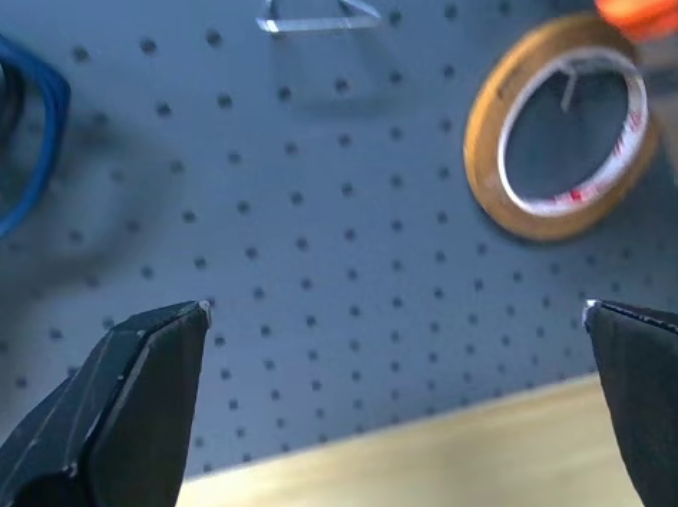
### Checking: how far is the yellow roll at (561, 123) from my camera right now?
around 27.5 centimeters

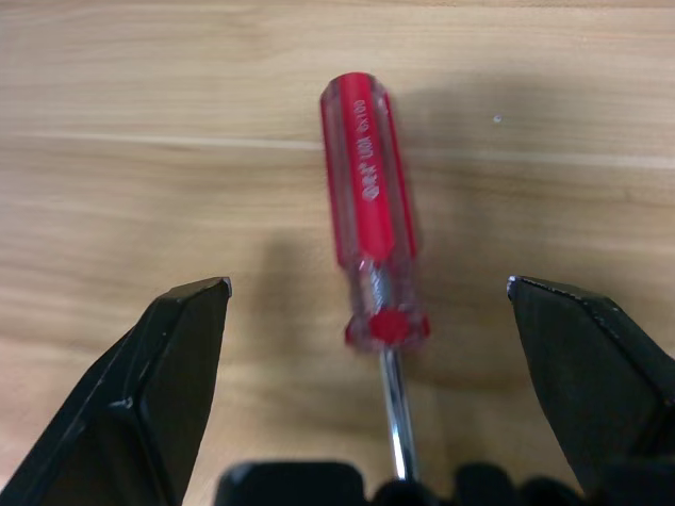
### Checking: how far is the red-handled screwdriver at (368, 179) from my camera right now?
around 12.4 centimeters

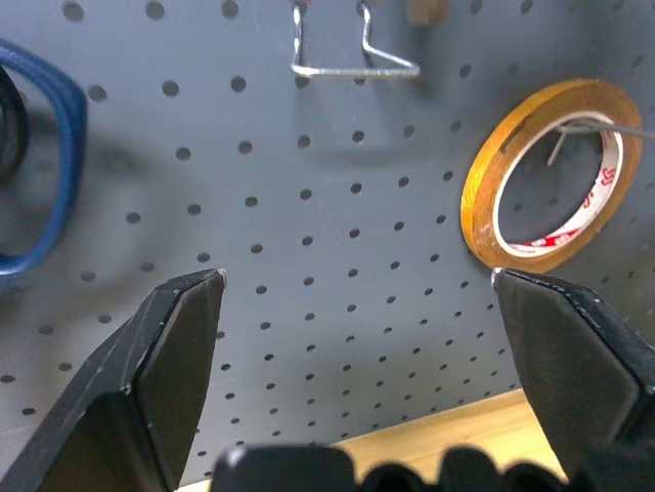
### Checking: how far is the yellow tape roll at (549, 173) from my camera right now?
around 21.9 centimeters

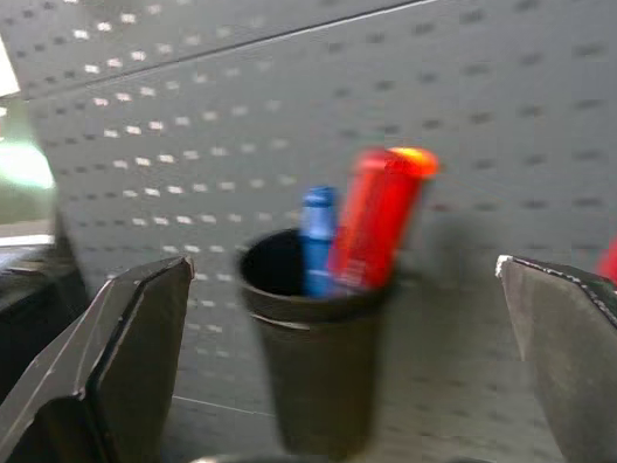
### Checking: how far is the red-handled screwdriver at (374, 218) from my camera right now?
around 22.8 centimeters

